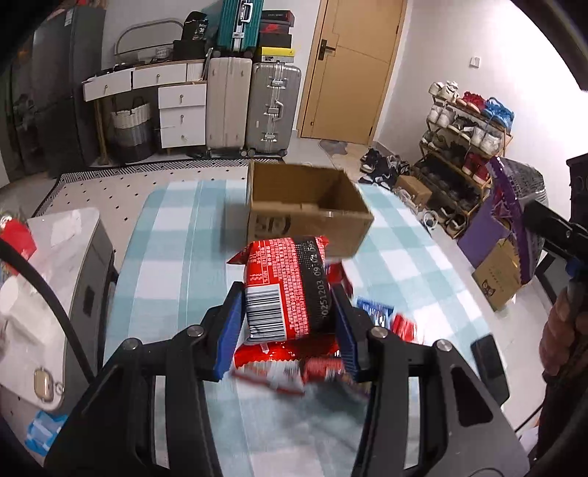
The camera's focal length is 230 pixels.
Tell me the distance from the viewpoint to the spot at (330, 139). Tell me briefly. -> About 3.33 m.
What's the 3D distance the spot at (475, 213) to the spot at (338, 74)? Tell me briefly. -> Around 2.53 m.
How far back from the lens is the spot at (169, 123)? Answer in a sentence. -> The camera is 1.78 m from the spot at (169, 123).
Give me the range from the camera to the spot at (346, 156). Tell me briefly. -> 2.87 m.
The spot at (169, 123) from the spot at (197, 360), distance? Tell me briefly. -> About 2.29 m.
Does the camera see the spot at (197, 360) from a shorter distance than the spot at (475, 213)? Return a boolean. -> true
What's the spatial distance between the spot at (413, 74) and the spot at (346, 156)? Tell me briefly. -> Approximately 1.79 m.
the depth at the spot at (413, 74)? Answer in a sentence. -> The depth is 2.40 m.
